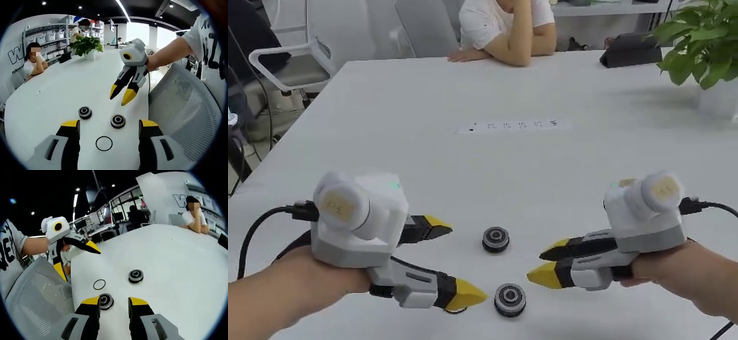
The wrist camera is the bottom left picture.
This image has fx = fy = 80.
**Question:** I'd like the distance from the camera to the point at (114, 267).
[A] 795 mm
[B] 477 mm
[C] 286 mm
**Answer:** [C] 286 mm

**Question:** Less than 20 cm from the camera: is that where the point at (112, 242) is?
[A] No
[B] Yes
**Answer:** [A] No

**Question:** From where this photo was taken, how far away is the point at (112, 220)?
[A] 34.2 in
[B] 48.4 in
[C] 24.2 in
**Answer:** [C] 24.2 in

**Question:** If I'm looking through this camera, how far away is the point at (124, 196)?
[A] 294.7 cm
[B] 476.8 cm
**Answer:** [A] 294.7 cm

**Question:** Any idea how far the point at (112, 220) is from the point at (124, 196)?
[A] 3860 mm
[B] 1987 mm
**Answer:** [A] 3860 mm

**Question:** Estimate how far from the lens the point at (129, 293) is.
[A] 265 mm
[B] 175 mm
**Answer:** [B] 175 mm

